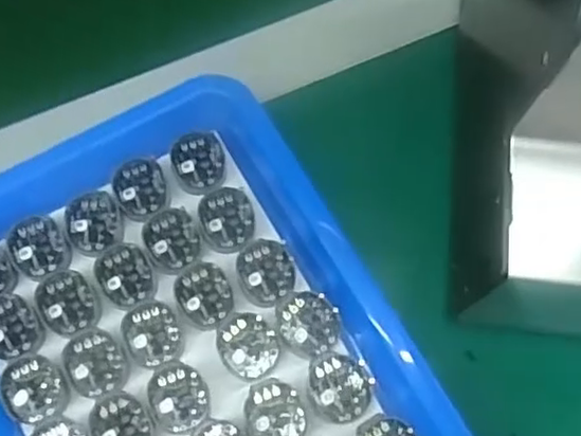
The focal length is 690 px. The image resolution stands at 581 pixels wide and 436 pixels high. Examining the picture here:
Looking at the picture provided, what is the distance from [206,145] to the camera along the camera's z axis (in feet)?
1.066

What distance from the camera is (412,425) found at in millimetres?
282

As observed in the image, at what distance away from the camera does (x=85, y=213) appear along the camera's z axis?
31.1 cm

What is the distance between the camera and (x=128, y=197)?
31.5 cm

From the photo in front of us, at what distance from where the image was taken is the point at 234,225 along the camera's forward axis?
31.2 cm

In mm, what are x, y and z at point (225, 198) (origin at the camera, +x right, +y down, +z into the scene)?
(-30, -9, 317)

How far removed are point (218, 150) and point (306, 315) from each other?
0.289ft

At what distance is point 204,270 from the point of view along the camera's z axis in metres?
0.304

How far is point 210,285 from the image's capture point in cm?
30.2

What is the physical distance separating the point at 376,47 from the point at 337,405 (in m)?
0.183

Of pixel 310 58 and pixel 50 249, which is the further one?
pixel 310 58

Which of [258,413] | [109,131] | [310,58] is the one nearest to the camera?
[258,413]

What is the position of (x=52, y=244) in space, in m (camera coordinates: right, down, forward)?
(-0.106, 0.012, 0.305)

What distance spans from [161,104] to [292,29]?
0.280 ft

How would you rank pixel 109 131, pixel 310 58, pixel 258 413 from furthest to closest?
pixel 310 58, pixel 109 131, pixel 258 413

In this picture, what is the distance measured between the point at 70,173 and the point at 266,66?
0.366ft

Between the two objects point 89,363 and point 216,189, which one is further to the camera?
point 216,189

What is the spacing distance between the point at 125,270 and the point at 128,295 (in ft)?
0.038

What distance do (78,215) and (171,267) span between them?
50mm

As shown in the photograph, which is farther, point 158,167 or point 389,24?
point 389,24

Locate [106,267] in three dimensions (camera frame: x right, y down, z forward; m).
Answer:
(-0.081, 0.022, 0.301)

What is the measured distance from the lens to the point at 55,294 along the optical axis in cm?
29.8

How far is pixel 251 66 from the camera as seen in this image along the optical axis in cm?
35.1
